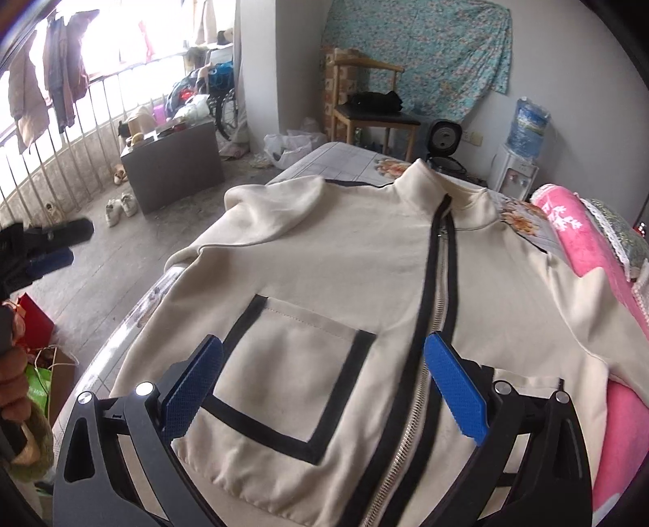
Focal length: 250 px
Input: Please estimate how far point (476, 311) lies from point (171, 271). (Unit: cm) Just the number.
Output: 35.6
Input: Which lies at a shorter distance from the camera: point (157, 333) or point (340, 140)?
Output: point (157, 333)
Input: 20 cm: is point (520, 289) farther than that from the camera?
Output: Yes
